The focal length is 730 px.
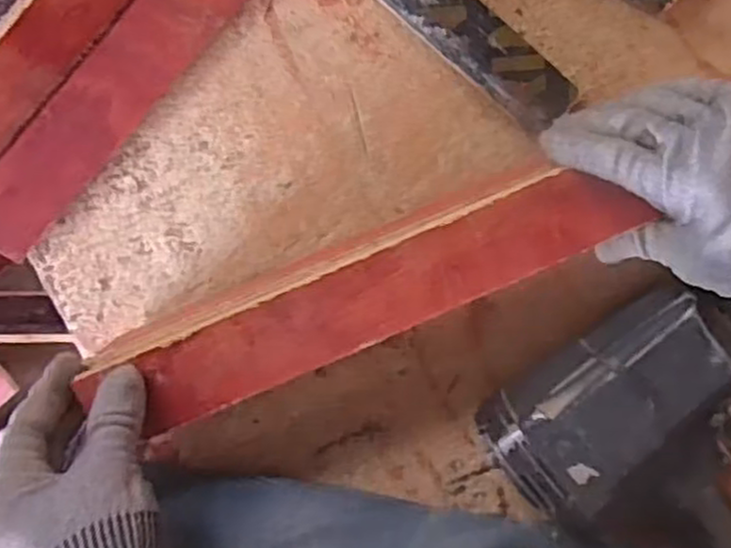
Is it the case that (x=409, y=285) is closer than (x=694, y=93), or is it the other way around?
(x=694, y=93)

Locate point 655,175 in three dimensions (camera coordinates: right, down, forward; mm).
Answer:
(147, -51, 357)

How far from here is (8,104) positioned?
46.2cm

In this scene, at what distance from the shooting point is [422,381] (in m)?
0.497

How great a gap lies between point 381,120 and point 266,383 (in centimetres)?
17.8

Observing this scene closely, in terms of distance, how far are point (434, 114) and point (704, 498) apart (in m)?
0.283

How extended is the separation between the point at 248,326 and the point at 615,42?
28.6cm

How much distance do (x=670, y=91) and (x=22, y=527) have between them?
38.8 cm

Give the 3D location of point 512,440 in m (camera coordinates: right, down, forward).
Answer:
(0.084, 0.089, 0.423)

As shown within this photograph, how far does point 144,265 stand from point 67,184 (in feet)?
0.244

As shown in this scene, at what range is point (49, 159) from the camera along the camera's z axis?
0.487m

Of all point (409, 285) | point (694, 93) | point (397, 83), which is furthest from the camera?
point (397, 83)

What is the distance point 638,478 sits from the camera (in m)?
0.424

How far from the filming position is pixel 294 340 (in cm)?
43.5

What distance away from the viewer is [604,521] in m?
0.426

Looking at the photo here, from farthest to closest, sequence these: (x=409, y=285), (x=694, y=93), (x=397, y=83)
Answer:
1. (x=397, y=83)
2. (x=409, y=285)
3. (x=694, y=93)

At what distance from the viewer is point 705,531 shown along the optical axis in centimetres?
44.9

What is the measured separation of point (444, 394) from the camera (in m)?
0.500

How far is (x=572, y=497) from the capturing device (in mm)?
423

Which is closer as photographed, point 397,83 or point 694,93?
point 694,93

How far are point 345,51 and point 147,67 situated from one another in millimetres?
126

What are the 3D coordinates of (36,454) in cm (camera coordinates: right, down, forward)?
(-17.3, 9.1, 42.4)
